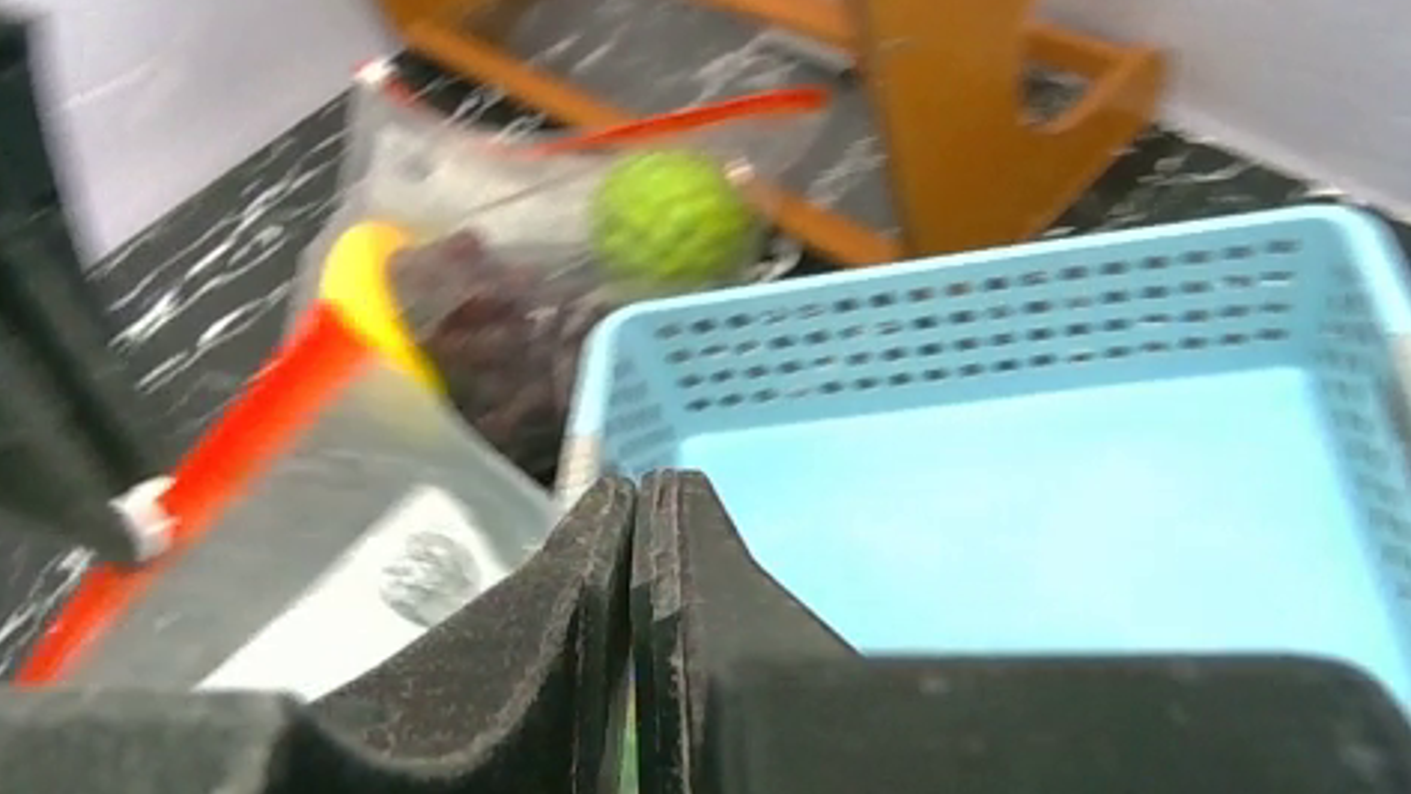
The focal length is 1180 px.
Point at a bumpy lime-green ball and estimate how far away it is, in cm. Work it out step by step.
Pixel: (678, 225)
Edges: (595, 219), (756, 219)
Size in pixels = 756 − 595 = 161 px
Physical size ≈ 7.7 cm
Depth = focal length × physical size ÷ size in pixels = 1180 × 7.7 ÷ 161 = 56.4 cm
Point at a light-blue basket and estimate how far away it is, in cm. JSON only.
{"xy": [1167, 437], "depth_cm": 47.2}
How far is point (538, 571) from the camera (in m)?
0.10
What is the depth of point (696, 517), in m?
0.12
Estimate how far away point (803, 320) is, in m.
0.48
